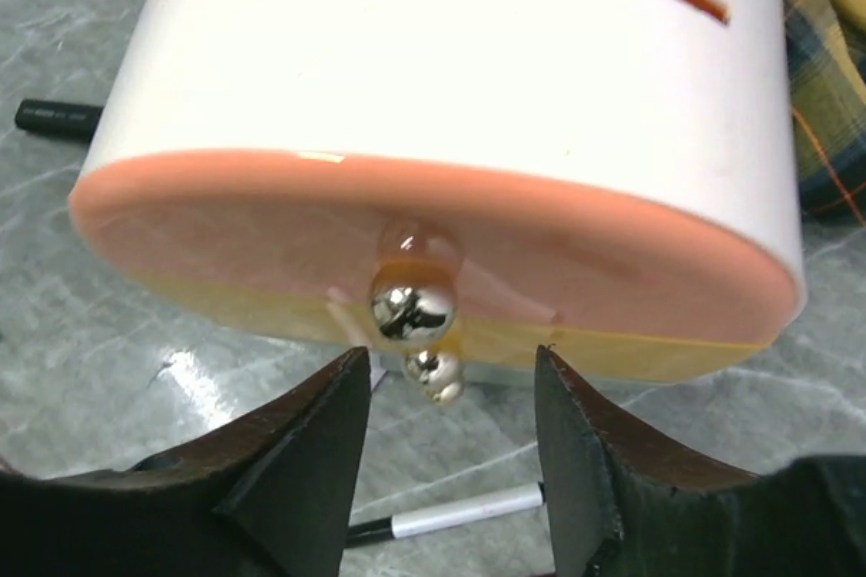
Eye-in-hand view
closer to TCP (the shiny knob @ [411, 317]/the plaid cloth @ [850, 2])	The shiny knob.
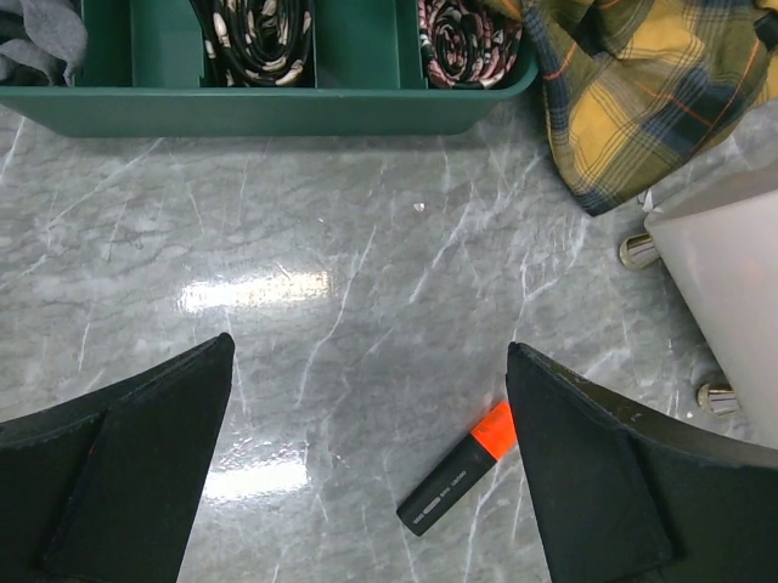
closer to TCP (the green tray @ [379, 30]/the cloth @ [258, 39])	The cloth.
